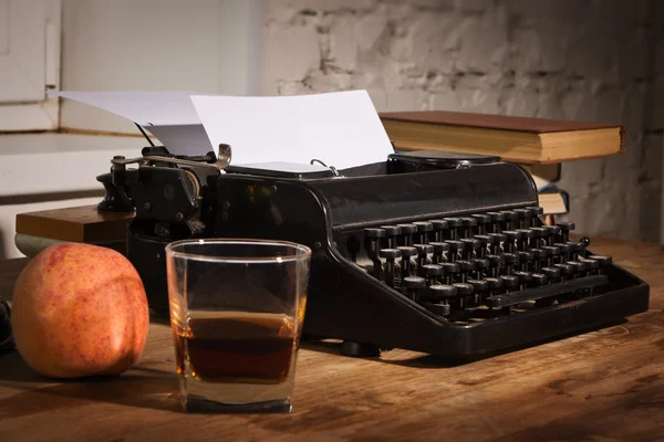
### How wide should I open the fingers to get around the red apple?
7.9 cm

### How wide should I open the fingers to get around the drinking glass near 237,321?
6.9 cm

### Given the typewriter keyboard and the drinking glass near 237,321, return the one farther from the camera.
The typewriter keyboard

